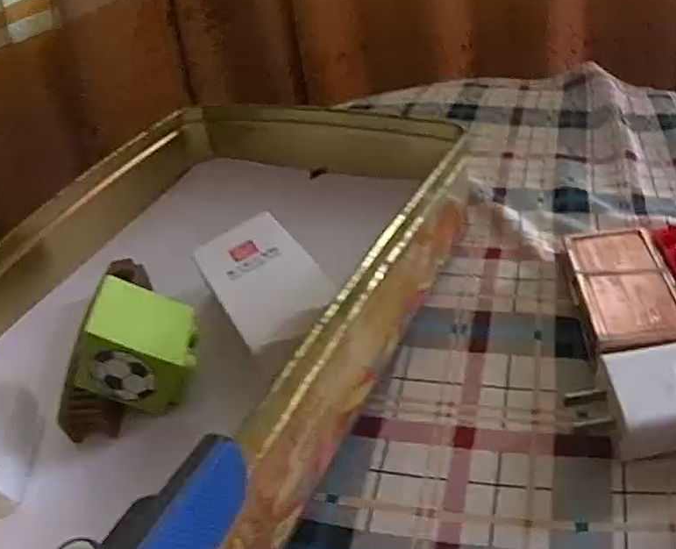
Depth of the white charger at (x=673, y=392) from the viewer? Roughly 6 inches.
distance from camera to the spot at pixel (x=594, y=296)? 8 inches or so.
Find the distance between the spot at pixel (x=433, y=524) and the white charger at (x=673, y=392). That's roughly 4 inches.
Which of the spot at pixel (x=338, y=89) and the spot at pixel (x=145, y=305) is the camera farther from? Probably the spot at pixel (x=338, y=89).
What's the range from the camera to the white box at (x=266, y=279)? I'd estimate 8 inches.
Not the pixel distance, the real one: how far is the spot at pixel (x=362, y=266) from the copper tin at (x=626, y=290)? roughly 4 inches
